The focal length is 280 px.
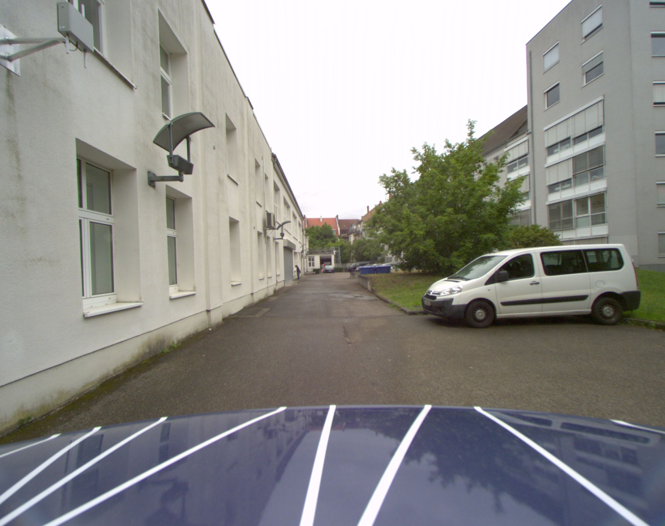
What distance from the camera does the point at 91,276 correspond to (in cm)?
462

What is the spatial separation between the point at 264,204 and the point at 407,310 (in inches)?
374

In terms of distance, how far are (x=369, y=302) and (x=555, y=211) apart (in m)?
19.4

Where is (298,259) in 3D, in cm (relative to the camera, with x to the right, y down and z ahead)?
(-422, -41, 3458)

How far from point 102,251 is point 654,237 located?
26719 mm

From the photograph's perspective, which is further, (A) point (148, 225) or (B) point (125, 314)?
(A) point (148, 225)

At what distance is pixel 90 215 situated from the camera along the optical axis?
15.4 ft

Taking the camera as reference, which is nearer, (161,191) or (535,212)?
(161,191)

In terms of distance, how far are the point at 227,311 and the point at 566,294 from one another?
9.09 m

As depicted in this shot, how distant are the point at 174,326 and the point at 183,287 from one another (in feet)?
3.76

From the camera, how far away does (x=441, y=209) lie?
15468 millimetres

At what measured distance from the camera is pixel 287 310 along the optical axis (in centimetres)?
1097

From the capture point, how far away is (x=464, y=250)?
1398 cm

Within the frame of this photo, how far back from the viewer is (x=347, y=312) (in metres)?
10.2

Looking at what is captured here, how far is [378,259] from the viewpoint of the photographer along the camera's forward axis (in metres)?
70.3

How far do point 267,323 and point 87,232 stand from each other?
5.08 metres

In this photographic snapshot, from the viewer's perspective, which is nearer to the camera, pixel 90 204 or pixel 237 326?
pixel 90 204

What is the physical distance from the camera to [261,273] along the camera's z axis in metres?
14.3

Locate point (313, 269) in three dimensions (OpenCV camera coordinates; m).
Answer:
(-4.02, 1.33, 58.24)

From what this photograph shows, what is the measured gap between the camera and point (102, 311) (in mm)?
4493

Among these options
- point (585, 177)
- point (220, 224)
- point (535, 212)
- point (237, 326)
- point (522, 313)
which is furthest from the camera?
point (535, 212)

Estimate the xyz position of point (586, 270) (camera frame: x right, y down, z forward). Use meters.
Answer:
(5.94, 0.18, 6.58)

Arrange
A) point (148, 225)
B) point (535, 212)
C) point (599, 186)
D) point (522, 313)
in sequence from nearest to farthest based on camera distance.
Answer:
point (148, 225), point (522, 313), point (599, 186), point (535, 212)
